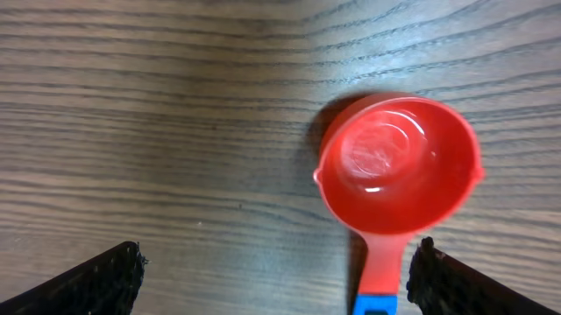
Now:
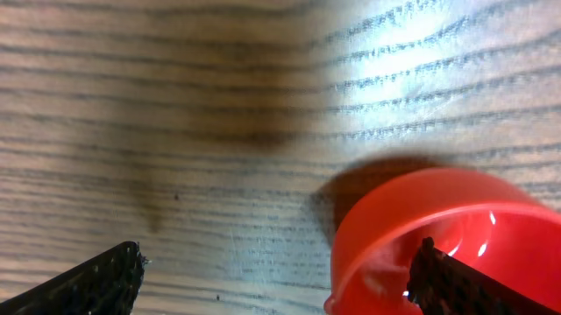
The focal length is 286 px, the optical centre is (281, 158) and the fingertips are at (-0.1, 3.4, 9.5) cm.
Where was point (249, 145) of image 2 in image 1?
[264, 89]
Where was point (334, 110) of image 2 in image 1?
[320, 64]
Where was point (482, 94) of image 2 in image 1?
[416, 52]
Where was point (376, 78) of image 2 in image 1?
[347, 42]
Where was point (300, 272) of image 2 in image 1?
[299, 184]
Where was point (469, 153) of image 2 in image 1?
[410, 92]
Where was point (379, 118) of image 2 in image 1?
[350, 69]
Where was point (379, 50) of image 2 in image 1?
[348, 24]
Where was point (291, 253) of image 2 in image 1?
[292, 169]
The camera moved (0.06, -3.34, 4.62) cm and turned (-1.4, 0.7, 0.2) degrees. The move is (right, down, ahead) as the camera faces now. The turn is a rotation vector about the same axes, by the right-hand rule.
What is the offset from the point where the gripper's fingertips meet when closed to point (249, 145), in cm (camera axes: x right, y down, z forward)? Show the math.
In image 1: (264, 89)
Lens distortion: small
With the camera's turn undone = (264, 89) rotated by (1.4, -0.7, -0.2) degrees = (260, 82)
Shift in y = 82 − 145 = -63 px
Pixels from centre = 82 − 158 = -76 px
Depth = (focal length × move down − pixels from centre × move ahead) / shift = (286 × (-3.34) − (-76) × 4.62) / (-63) = (-955.24 − (-351.12)) / (-63) = -604.12 / (-63) = 9.6 cm
Right of the camera = (x − centre x) × depth / focal length = (249 − 281) × 9.6 / 286 = -1.1 cm
Down from the camera = (y − centre y) × depth / focal length = (145 − 158) × 9.6 / 286 = -0.4 cm
From the fingertips = (right, down, depth) − fingertips = (-1.1, -0.4, 9.6) − (-0.1, 3.4, 9.5) = (-1.0, -3.8, 0.1) cm
Is that point where the fingertips would close? no
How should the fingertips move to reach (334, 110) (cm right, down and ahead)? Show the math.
In image 1: (320, 64)
Lens distortion: small
With the camera's turn undone = (320, 64) rotated by (1.4, -0.7, -0.2) degrees = (316, 56)
Shift in y = 56 − 110 = -54 px
Pixels from centre = 56 − 158 = -102 px
Depth = (focal length × move down − pixels from centre × move ahead) / shift = (286 × (-3.34) − (-102) × 4.62) / (-54) = (-955.24 − (-471.24)) / (-54) = -484 / (-54) = 9.0 cm
Right of the camera = (x − centre x) × depth / focal length = (334 − 281) × 9.0 / 286 = 1.7 cm
Down from the camera = (y − centre y) × depth / focal length = (110 − 158) × 9.0 / 286 = -1.5 cm
From the fingertips = (right, down, depth) − fingertips = (1.7, -1.5, 9.0) − (-0.1, 3.4, 9.5) = (1.8, -4.9, -0.5) cm
Is that point where the fingertips would close? no
